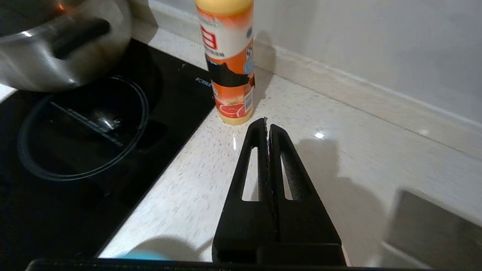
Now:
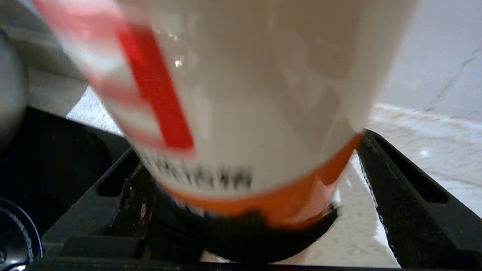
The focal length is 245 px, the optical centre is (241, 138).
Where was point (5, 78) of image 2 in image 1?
[127, 21]
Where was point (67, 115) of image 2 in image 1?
[149, 43]
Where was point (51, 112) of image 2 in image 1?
[141, 41]
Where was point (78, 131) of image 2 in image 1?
[155, 53]
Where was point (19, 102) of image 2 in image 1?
[130, 34]
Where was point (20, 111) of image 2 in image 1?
[129, 38]
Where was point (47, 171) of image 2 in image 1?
[143, 69]
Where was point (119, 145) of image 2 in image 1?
[176, 62]
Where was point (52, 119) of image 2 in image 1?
[141, 45]
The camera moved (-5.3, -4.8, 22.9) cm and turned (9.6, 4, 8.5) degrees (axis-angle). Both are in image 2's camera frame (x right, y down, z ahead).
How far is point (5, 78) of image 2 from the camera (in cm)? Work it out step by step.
Match in image 1: (127, 21)
Lens distortion: small
Corrected for the turn = (127, 21) rotated by (-9.6, -4, -8.5) degrees = (100, 83)
Disparity in x = 100 − 5 = 95 px
Pixels from centre = 100 − 241 = -141 px
Depth = (focal length × move right − pixels from centre × move ahead) / disparity = (245 × (-5.3) − (-141) × 22.9) / 95 = (-1298.5 − (-3228.9)) / 95 = 1930.4 / 95 = 20.3 cm
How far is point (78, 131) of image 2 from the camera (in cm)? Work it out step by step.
Match in image 1: (155, 53)
Lens distortion: small
Corrected for the turn = (155, 53) rotated by (-9.6, -4, -8.5) degrees = (130, 110)
Disparity in x = 130 − 78 = 52 px
Pixels from centre = 130 − 241 = -111 px
Depth = (focal length × move right − pixels from centre × move ahead) / disparity = (245 × (-5.3) − (-111) × 22.9) / 52 = (-1298.5 − (-2541.9)) / 52 = 1243.4 / 52 = 23.9 cm
